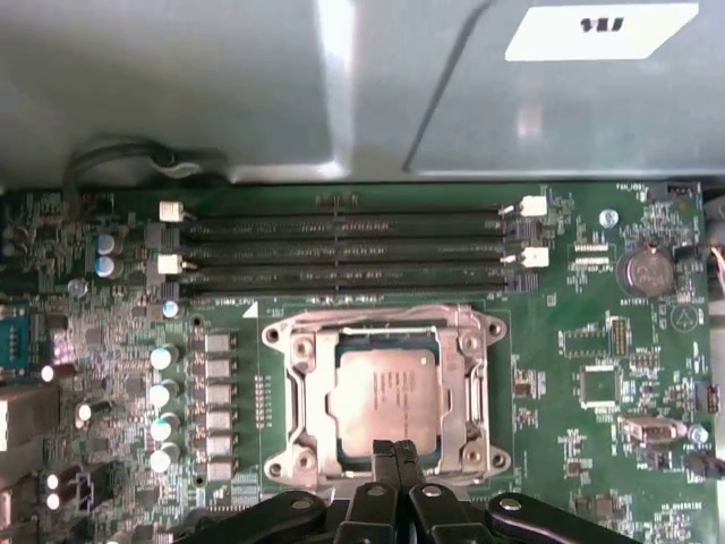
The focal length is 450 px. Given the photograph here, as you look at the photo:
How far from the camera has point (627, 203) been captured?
19.6cm

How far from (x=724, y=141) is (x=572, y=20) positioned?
0.368 feet

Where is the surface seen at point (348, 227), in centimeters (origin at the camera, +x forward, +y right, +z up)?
(19.0, -0.5, 2.1)

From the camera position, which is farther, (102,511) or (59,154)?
(102,511)

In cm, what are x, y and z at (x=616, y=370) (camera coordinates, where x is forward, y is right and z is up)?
(19.3, 11.1, -4.0)

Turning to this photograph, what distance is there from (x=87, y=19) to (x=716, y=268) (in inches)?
9.75

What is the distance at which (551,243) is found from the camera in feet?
0.64

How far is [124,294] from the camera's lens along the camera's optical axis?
188mm

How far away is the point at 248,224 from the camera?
18.9cm

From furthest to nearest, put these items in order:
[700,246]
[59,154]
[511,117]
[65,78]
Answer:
[700,246]
[59,154]
[511,117]
[65,78]

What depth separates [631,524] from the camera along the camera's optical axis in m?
0.19

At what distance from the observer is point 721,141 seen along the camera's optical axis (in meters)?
0.15

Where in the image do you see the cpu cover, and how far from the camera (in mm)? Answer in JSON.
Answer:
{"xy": [459, 387], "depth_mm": 184}

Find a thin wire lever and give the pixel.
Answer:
(372, 331)

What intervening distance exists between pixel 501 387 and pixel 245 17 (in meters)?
0.17

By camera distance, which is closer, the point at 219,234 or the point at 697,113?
the point at 697,113

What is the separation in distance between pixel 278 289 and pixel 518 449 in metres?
0.12

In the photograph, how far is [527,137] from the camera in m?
0.15

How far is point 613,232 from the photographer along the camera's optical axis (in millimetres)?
195
